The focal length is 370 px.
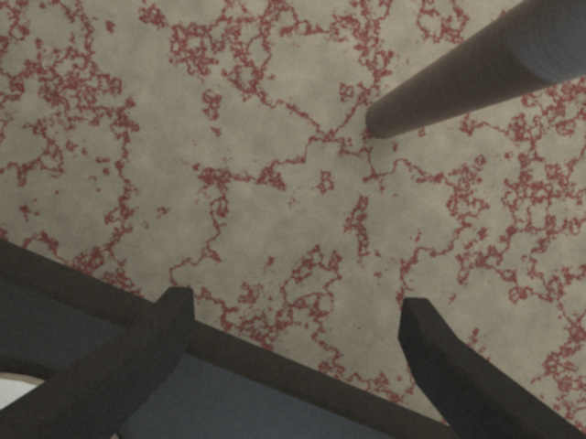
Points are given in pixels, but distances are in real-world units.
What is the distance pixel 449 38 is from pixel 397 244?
1.598 feet

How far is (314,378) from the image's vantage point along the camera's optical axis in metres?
0.171

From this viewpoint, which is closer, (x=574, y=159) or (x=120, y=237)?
(x=120, y=237)

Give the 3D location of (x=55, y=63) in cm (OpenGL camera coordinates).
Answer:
(-50.3, 33.1, -78.2)

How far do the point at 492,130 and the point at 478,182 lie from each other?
4.96 inches

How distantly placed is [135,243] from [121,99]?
0.319 metres

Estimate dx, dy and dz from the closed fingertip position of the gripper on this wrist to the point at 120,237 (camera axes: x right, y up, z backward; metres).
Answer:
(-0.391, -0.005, -0.695)

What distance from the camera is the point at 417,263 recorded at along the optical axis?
897 mm

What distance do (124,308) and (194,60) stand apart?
0.769m

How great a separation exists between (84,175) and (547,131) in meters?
1.077

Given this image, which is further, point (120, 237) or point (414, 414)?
point (120, 237)

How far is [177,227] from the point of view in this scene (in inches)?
33.08

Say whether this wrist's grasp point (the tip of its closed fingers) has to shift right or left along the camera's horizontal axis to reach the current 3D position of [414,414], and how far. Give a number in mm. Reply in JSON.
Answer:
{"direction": "right", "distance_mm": 59}

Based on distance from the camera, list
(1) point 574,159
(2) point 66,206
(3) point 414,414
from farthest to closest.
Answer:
(1) point 574,159
(2) point 66,206
(3) point 414,414

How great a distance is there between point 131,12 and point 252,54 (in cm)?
26.6

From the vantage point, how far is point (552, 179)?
901mm

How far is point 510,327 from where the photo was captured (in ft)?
3.070

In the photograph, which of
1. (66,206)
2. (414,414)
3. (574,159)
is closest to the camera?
(414,414)

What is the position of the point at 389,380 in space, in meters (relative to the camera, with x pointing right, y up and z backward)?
(0.242, -0.403, -0.925)

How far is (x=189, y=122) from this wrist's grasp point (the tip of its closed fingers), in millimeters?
761

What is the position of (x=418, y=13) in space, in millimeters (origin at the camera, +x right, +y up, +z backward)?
(284, 465, -832)

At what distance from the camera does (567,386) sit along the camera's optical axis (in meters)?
0.968

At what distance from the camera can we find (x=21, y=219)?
2.661ft

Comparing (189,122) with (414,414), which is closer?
(414,414)

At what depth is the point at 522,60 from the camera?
34.7 cm

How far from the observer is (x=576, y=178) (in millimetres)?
906
